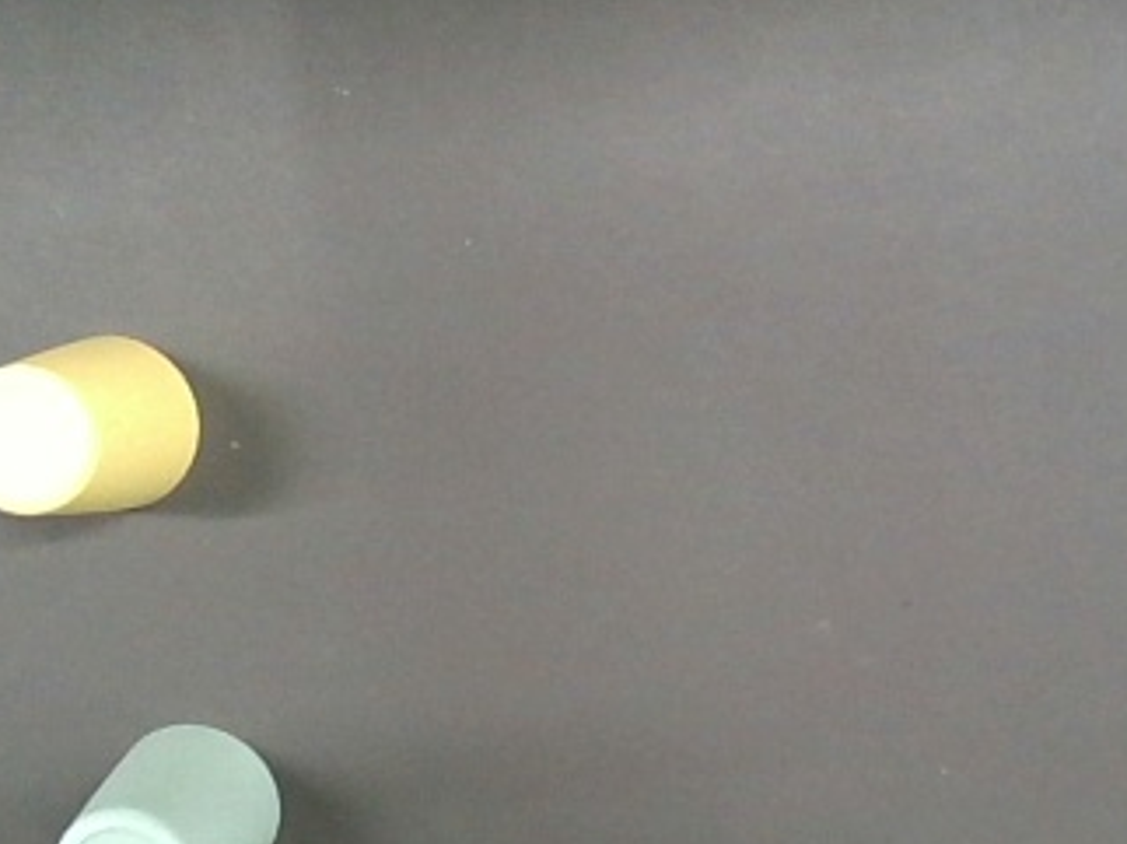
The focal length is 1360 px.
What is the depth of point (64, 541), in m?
0.60
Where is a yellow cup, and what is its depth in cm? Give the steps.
Position in the image: (89, 425)
Edges: (73, 344), (73, 513)
Size in pixels = 513 - 344 = 169 px
Real size ≈ 6.9 cm
Distance = focal length * real size / size in pixels = 1360 * 6.9 / 169 = 55.5 cm
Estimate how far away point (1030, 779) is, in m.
0.61
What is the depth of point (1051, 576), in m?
0.60
